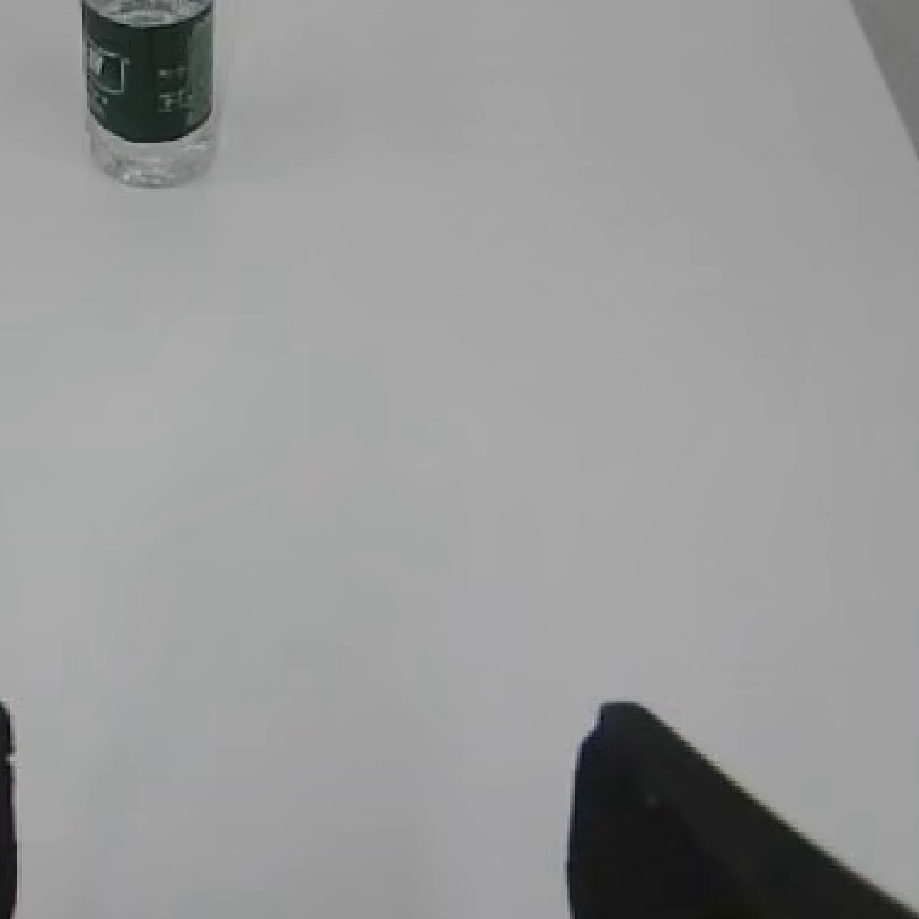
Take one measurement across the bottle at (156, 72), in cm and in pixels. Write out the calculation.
True span ≈ 5.3 cm
Opposite edges: (86, 72), (212, 72)
Apparent span = 212 − 86 = 126 px
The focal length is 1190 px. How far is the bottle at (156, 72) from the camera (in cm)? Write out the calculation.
Distance = focal length × true span / apparent span = 1190 × 5.3 / 126 = 50.1 cm
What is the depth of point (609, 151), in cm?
57.9
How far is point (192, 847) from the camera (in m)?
0.350
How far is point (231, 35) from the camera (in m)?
0.615
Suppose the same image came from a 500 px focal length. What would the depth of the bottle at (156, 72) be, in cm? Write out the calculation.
Distance = focal length × true span / apparent span = 500 × 5.3 / 126 = 21.0 cm
